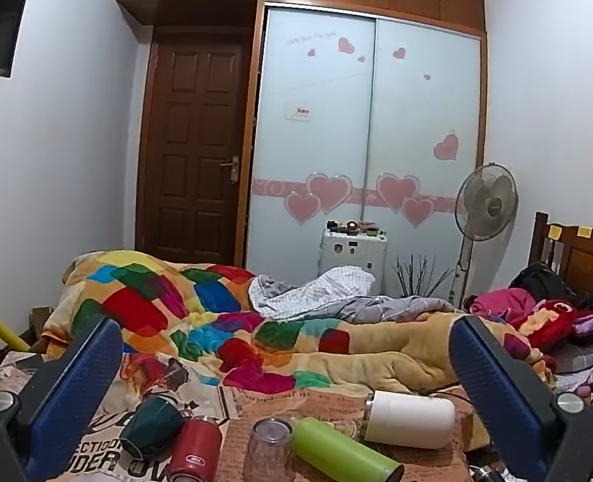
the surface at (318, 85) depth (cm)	226.0
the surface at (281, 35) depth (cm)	219.1
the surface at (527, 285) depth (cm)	145.3
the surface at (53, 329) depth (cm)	89.4
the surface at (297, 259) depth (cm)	244.3
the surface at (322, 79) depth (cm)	225.3
